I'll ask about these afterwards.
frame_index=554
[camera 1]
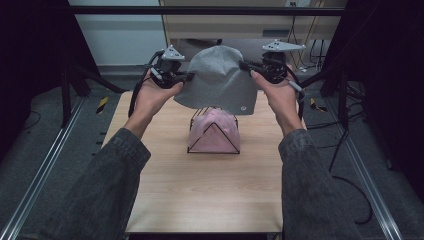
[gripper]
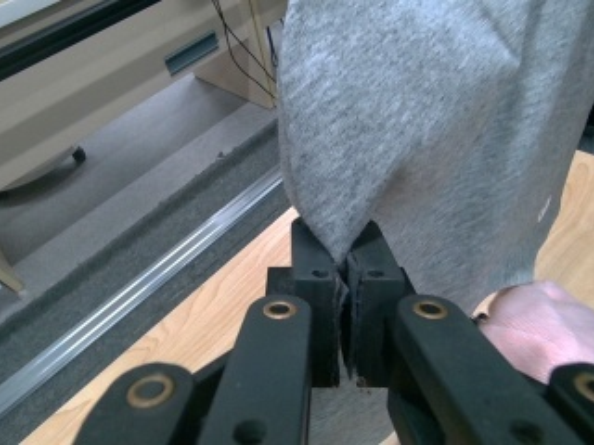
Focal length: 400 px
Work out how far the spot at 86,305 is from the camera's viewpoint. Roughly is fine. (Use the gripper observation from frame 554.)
Approximately 1198 mm.
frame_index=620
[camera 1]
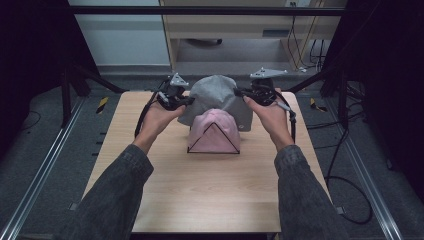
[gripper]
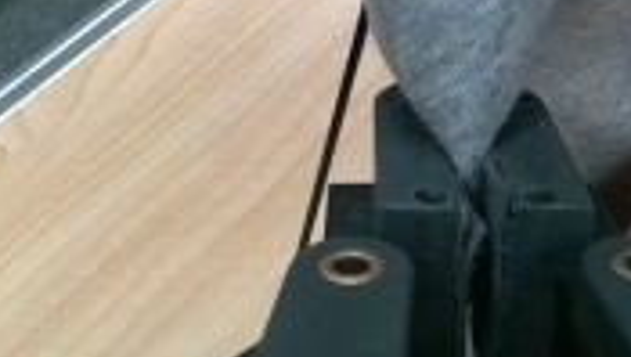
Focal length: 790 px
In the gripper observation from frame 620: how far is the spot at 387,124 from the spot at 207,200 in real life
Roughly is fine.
Roughly 240 mm in a straight line.
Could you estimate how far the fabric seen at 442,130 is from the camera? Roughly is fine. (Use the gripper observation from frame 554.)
Close to 92 mm.
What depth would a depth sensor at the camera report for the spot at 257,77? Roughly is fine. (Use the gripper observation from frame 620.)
Around 358 mm.
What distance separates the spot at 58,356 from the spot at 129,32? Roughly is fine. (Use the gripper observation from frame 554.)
~949 mm
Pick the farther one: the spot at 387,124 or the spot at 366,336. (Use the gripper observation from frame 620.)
The spot at 387,124 is further away.
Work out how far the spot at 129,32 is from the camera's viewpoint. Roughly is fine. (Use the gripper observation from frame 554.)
Looks like 1165 mm.
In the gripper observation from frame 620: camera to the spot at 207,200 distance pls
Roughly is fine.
Maybe 332 mm.
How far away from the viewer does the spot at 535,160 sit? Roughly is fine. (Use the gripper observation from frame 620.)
Around 88 mm.
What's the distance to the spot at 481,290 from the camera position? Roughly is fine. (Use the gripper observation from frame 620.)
It's 91 mm away.
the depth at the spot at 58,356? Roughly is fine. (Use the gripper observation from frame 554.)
The camera is 1098 mm from the spot at 58,356.
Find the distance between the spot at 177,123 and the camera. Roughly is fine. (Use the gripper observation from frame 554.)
Roughly 1735 mm.
